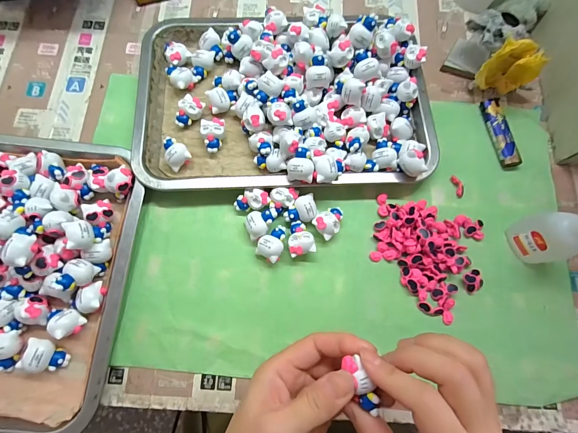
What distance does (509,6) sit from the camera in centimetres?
38.2

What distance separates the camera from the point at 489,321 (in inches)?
11.94

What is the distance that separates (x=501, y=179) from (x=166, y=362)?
385mm

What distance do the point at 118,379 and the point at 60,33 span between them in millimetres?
395

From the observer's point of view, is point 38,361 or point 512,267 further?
point 512,267

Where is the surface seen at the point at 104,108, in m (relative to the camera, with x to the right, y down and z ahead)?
(-0.208, -0.122, 0.339)

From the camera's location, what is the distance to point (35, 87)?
341 mm

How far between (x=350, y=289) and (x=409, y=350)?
0.387ft

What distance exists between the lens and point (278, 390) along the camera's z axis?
0.636ft

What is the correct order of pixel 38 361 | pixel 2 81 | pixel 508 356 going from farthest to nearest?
pixel 2 81 > pixel 508 356 > pixel 38 361

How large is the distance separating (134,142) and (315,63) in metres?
0.202

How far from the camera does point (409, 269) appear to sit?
0.302m

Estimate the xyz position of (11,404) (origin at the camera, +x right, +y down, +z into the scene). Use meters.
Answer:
(-0.238, 0.161, 0.259)

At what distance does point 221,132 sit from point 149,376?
0.239m

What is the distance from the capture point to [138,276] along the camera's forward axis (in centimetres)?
29.3

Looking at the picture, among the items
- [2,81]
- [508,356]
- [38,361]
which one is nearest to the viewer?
[38,361]

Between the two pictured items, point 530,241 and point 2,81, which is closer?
point 530,241

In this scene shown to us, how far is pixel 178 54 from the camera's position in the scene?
1.116ft

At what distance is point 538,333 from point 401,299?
0.432 feet

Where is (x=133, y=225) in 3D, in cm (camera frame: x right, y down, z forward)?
(-14.8, 0.9, 29.0)

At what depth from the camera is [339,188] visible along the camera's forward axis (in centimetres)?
33.0

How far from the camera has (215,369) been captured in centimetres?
27.8

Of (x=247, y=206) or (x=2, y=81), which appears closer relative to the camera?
(x=247, y=206)
